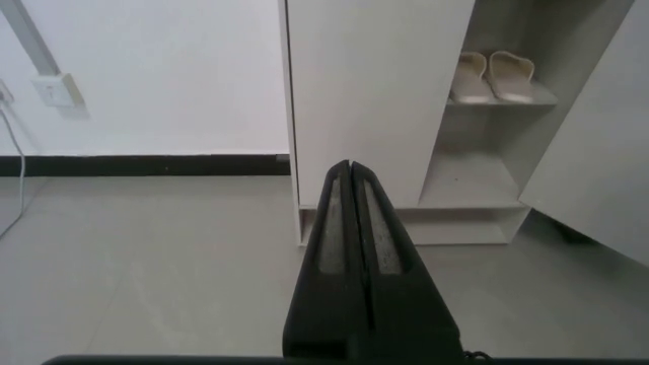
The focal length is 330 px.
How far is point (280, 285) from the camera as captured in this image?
0.728 meters

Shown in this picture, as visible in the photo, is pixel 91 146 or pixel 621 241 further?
pixel 91 146

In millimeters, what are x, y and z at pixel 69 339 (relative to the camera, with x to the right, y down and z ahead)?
(-502, 302, 652)

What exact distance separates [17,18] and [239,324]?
30.37 inches

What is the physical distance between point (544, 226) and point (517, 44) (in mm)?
459

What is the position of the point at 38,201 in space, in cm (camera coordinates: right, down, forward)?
(-77.7, 3.9, 89.9)

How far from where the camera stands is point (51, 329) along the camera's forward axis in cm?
66.3

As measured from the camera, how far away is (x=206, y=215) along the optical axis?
2.827 ft

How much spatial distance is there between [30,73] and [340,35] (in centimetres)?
76.4

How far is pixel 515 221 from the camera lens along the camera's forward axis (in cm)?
74.8

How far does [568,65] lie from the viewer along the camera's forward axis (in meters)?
0.581

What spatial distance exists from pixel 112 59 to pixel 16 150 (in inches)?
16.97

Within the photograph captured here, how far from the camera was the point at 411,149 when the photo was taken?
1.929 feet

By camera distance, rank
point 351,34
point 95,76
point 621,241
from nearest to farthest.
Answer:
1. point 351,34
2. point 621,241
3. point 95,76

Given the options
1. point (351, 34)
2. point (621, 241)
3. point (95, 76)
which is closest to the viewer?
point (351, 34)

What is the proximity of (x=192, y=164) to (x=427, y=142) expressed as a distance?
65.5cm

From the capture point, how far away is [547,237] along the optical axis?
0.825 m

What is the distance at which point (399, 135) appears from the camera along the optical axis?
0.567 m

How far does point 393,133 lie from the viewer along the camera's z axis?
22.19 inches

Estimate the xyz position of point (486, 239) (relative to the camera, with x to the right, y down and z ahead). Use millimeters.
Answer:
(396, 128, 798)

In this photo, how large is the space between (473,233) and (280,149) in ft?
1.773

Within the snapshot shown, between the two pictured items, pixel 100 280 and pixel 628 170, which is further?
pixel 100 280

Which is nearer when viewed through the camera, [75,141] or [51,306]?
[51,306]
